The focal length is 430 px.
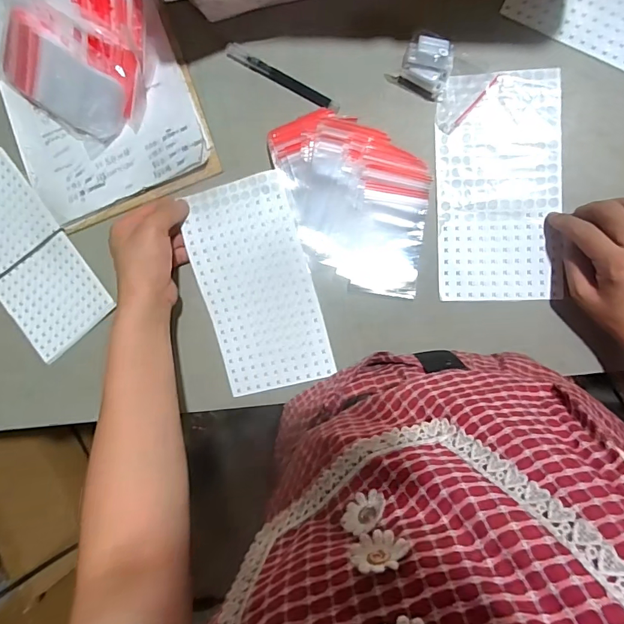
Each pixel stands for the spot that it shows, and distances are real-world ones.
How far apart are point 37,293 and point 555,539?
574 millimetres

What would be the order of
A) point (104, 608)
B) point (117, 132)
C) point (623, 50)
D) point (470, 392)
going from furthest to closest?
point (117, 132), point (623, 50), point (104, 608), point (470, 392)

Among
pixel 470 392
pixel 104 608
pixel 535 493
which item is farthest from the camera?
pixel 104 608

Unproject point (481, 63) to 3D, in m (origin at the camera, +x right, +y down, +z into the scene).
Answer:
(0.175, -0.257, 0.402)

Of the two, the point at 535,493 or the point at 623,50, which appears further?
the point at 623,50

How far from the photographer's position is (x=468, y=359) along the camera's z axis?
38.5 cm

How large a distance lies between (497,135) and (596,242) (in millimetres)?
150

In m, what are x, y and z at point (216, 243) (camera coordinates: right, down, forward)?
(-0.102, -0.078, 0.473)

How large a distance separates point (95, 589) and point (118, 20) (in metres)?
0.516

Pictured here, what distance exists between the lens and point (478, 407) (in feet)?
0.864

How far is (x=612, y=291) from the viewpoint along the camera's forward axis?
0.349 m

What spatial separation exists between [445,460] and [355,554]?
0.225ft

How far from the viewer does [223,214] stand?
0.468 metres

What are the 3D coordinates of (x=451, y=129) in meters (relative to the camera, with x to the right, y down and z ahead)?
(0.147, -0.192, 0.419)

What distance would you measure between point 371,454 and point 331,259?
0.762 ft

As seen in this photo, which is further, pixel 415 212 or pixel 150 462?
pixel 415 212

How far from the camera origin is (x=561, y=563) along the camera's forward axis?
18.1 cm

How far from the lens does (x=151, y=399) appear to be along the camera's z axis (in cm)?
41.4

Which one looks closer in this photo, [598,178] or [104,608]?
[104,608]

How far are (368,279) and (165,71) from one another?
1.053 feet

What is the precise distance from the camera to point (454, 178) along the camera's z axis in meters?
0.426

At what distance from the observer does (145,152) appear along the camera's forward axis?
1.592 ft

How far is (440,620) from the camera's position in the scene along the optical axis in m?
0.183
